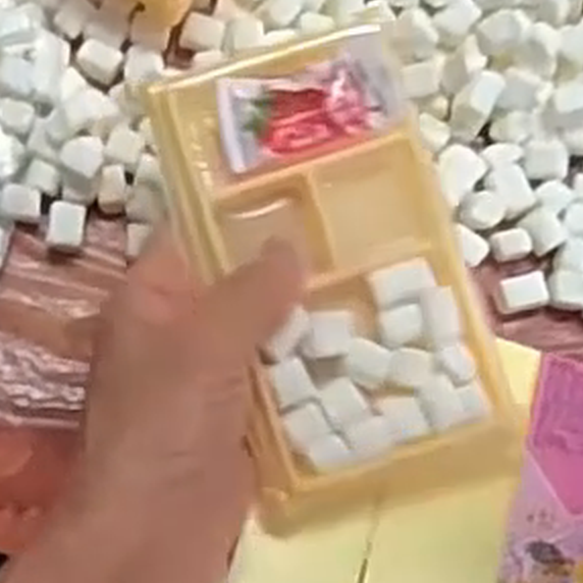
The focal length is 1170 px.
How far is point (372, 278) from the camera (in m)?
0.342
